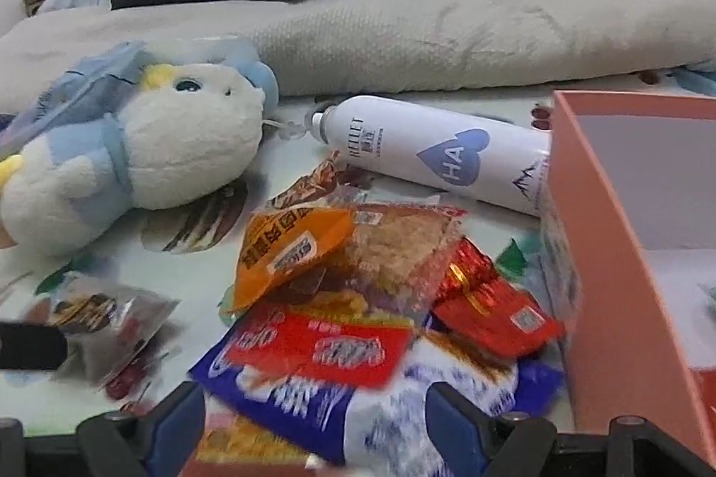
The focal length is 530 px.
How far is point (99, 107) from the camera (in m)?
0.38
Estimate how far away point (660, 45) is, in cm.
41.5
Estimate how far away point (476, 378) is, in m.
0.24
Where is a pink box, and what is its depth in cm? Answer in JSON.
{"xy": [674, 197], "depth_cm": 27.7}
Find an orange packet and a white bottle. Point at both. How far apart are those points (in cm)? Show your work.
Orange packet: pixel (285, 242), depth ~ 30.5 cm
White bottle: pixel (493, 162), depth ~ 33.2 cm
Offset in the image plane ~ 14.7 cm
Depth offset = 33.2 - 30.5 = 2.7 cm
Distance = sqrt(offset in the image plane**2 + depth offset**2) = sqrt(14.7**2 + 2.7**2) = 14.9 cm
